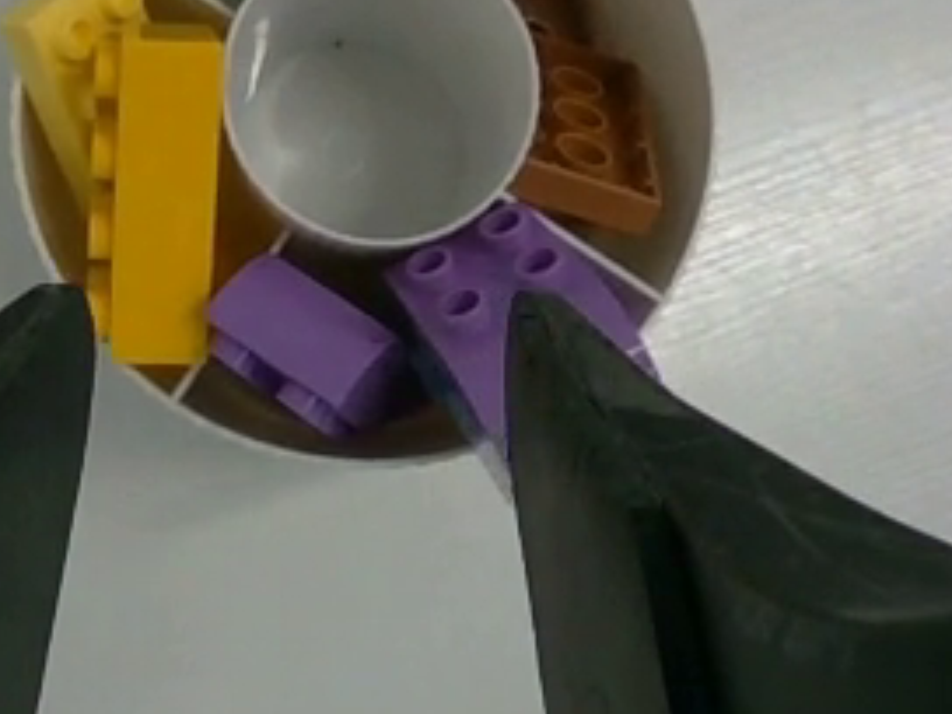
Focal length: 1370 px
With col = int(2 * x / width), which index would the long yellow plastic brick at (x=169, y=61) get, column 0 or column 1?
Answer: column 0
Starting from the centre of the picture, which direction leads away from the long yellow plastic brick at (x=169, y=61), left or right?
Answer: right
